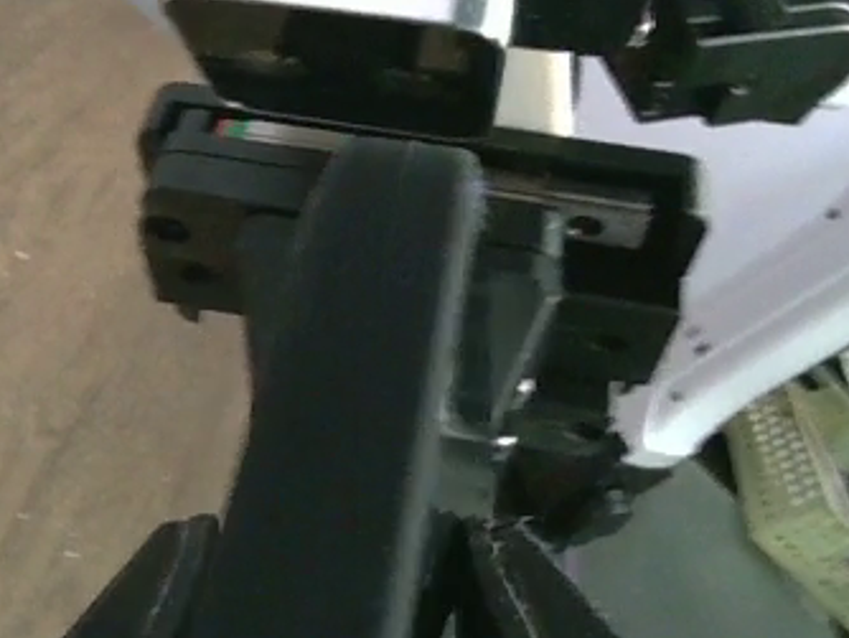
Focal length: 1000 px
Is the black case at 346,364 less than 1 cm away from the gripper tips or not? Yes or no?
No

